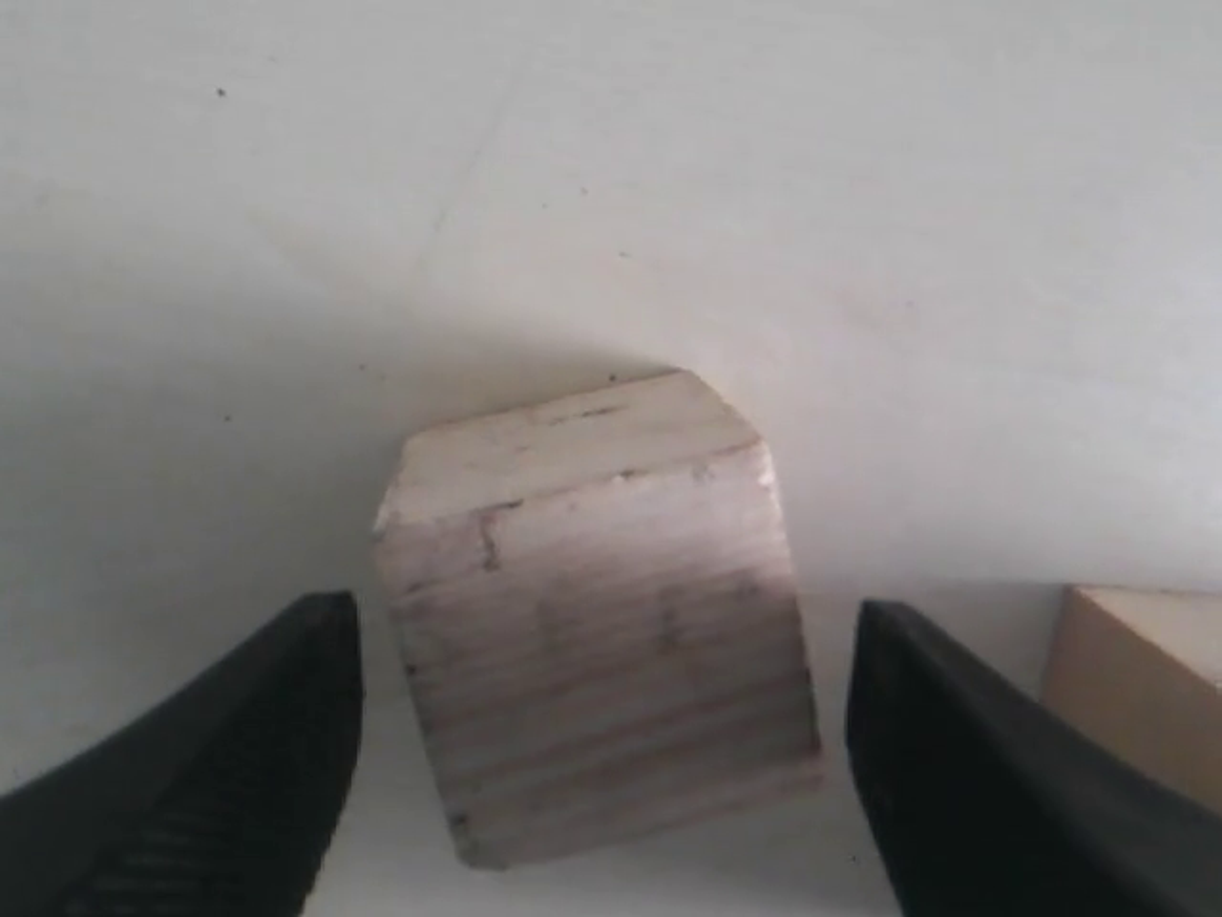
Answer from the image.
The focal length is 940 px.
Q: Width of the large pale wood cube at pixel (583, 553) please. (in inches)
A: 2.0 in
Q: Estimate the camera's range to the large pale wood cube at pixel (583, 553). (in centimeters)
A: 11.6 cm
